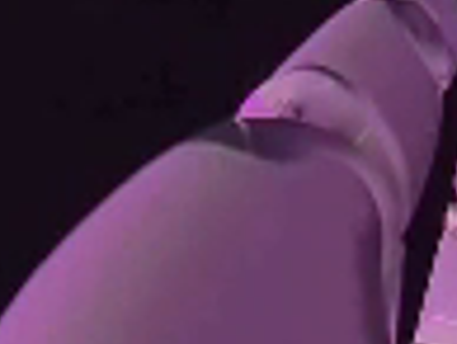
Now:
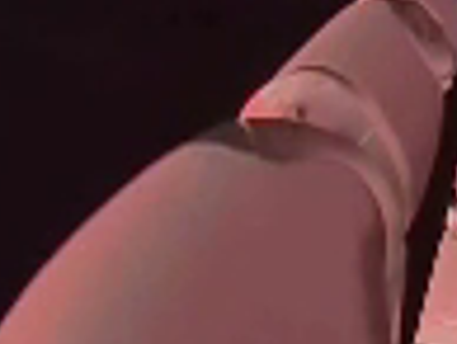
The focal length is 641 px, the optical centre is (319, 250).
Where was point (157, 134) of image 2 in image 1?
[160, 113]
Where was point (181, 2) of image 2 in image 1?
out of view
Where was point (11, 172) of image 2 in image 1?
[18, 137]
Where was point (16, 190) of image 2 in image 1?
[23, 156]
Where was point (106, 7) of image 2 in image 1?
out of view
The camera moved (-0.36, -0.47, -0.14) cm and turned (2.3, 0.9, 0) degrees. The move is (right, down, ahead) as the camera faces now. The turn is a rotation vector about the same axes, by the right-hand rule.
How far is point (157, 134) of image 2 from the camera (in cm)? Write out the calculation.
Same point in image 1: (160, 113)
Lens distortion: too large to triangulate
Estimated depth ≈ 77.2 cm
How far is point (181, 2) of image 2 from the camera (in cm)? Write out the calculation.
Same point in image 1: out of view, so can't triangulate
Estimated depth ≈ 81.7 cm
